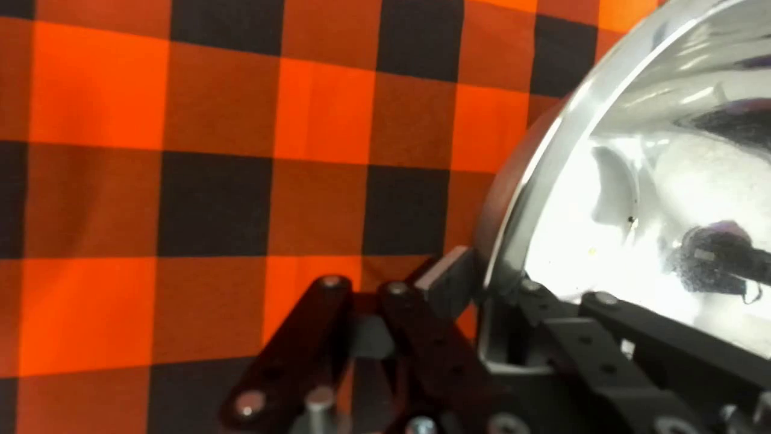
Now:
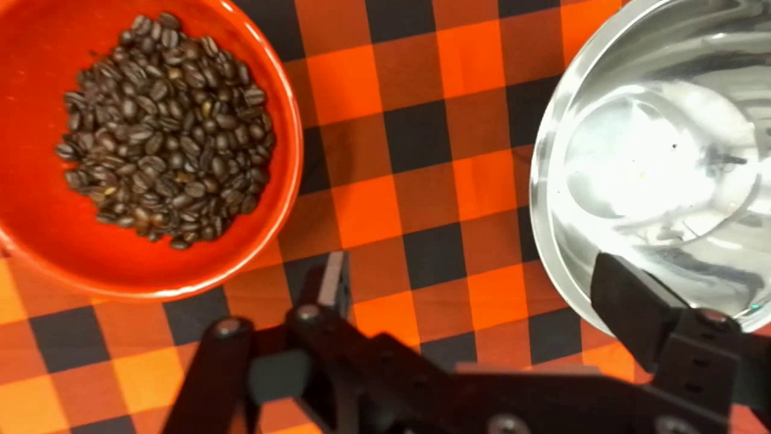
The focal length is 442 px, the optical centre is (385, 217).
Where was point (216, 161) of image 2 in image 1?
out of view
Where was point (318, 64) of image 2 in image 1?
[55, 39]
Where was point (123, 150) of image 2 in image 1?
out of view
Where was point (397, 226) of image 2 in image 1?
[144, 349]
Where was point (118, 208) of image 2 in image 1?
out of view
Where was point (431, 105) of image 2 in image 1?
[249, 162]
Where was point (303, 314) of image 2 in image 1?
on the gripper
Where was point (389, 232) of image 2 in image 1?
[124, 358]
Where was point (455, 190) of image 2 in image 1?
[261, 303]
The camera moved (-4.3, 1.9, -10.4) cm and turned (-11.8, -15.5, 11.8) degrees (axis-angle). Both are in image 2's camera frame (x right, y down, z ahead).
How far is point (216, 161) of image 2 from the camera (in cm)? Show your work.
In image 1: out of view, so can't triangulate
Depth by eye ≈ 24.4 cm
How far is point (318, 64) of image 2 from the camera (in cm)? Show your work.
In image 1: (55, 39)
Lens distortion: small
Corrected for the turn = (55, 39) rotated by (11.8, 15.5, -11.8) degrees = (160, 20)
Disparity in x = 160 − 318 = -158 px
Pixels from centre = 160 − 385 = -225 px
Depth = (focal length × move right − pixels from centre × move ahead) / disparity = (442 × (-4.3) − (-225) × (-10.4)) / (-158) = (-1900.6 − 2340) / (-158) = -4240.6 / (-158) = 26.8 cm
